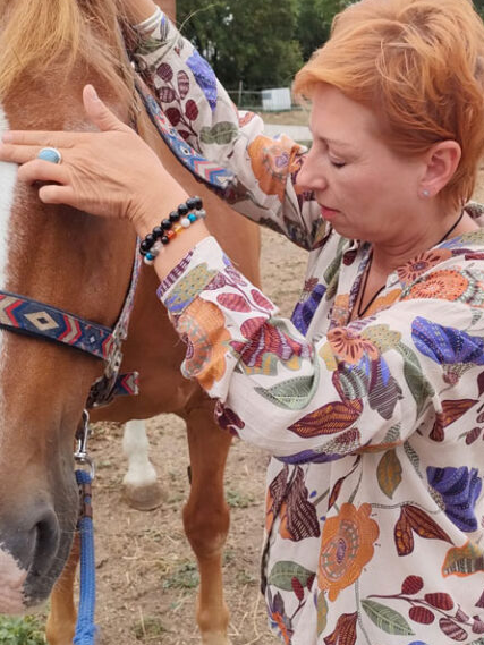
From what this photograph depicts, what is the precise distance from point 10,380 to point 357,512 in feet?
1.99

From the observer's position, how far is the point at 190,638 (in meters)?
2.88

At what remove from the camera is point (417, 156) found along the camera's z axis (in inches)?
45.7

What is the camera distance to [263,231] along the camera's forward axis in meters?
9.26

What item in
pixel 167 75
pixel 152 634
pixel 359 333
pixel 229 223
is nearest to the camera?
pixel 359 333

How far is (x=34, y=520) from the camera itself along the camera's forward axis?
113 cm

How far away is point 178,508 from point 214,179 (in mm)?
2352

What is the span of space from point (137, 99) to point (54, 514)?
887 mm

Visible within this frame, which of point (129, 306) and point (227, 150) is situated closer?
point (129, 306)

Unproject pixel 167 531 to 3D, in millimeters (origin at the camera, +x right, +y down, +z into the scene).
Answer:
(-357, 993, 3520)

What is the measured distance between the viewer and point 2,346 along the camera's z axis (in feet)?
3.79

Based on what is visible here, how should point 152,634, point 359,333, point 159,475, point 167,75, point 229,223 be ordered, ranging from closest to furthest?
point 359,333, point 167,75, point 229,223, point 152,634, point 159,475

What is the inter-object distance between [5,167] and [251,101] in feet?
102

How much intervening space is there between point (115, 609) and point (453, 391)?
7.84 feet

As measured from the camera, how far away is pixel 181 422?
461 centimetres

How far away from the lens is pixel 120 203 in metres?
1.13

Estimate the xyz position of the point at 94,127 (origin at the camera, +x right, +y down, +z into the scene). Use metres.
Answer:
(-0.26, -0.34, 1.28)

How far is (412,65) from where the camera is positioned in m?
1.10

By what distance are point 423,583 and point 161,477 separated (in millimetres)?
2886

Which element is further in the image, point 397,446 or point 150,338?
point 150,338

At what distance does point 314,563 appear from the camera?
1.36 meters

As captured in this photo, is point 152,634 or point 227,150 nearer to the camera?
point 227,150

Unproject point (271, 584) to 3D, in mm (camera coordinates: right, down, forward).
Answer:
(57, 507, 1432)
